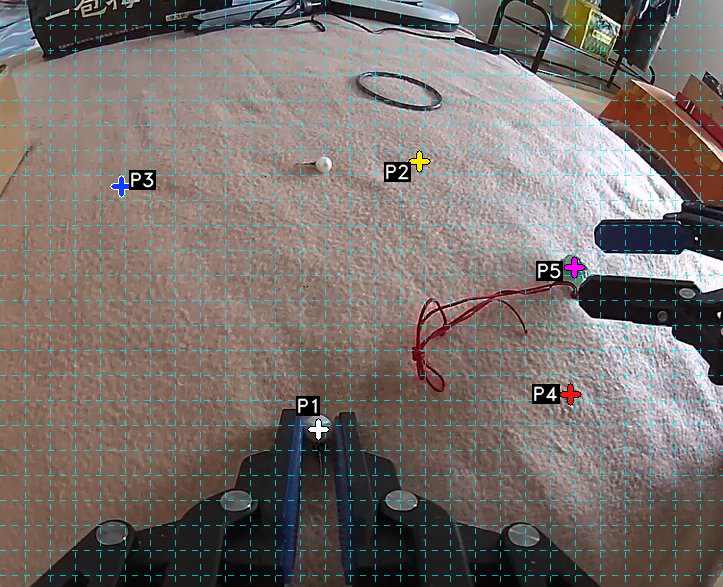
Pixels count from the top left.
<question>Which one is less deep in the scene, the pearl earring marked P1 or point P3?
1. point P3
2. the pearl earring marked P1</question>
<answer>2. the pearl earring marked P1</answer>
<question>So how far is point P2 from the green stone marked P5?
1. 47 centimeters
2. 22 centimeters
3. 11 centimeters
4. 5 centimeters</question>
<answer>3. 11 centimeters</answer>
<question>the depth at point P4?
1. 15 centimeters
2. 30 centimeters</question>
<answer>1. 15 centimeters</answer>
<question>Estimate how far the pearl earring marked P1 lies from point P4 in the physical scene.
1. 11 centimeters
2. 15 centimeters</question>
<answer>1. 11 centimeters</answer>
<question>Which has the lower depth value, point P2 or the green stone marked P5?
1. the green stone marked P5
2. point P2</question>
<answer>1. the green stone marked P5</answer>
